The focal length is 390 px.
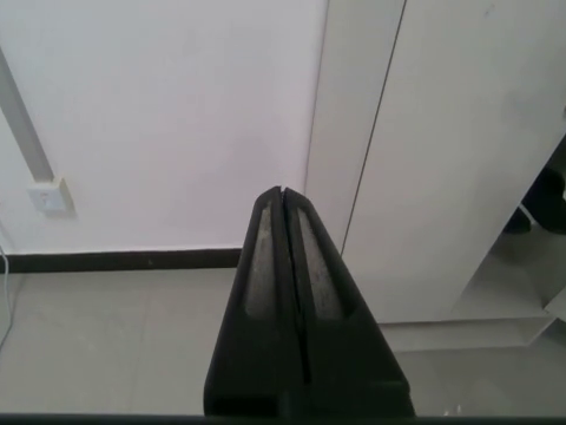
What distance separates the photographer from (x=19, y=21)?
0.62 meters

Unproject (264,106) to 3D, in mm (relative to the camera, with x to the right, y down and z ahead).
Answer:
(-42, -218, 795)

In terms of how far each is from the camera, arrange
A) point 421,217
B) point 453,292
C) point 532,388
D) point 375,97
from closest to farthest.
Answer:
point 375,97
point 421,217
point 453,292
point 532,388

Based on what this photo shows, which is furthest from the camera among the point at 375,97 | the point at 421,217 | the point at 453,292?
the point at 453,292

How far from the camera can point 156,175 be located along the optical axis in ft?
2.83

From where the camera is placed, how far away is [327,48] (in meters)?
0.69

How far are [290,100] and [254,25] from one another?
0.16 m

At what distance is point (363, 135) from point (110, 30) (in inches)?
19.19

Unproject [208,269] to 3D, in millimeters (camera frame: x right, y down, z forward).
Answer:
(-216, 161, 1067)

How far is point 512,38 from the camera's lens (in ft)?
1.52

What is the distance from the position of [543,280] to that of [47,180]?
3.781 ft

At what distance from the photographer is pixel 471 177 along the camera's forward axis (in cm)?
59.7

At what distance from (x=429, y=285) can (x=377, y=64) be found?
475mm

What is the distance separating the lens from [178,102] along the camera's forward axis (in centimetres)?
76.0

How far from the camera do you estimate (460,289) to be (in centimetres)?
79.6

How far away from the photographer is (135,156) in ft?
2.70

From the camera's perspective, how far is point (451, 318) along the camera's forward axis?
2.948ft

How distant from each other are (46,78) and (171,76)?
0.24m

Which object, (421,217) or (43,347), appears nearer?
(421,217)

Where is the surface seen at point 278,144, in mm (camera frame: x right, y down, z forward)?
(-14, -150, 856)

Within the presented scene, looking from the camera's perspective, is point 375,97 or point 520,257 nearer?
point 375,97

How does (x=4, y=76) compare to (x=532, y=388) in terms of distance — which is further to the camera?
(x=532, y=388)

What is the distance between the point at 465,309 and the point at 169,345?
0.71 meters
